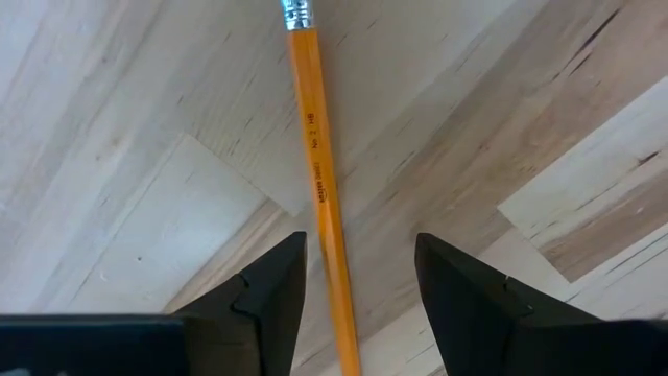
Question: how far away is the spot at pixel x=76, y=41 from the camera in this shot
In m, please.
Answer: 0.093

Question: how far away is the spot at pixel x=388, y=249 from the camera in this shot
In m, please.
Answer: 0.119

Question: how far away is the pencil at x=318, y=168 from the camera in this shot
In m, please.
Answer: 0.099

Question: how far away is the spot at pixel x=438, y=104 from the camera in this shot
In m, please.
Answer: 0.098

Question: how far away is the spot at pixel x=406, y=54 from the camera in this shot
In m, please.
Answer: 0.093

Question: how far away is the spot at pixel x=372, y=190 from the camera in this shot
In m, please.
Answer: 0.109

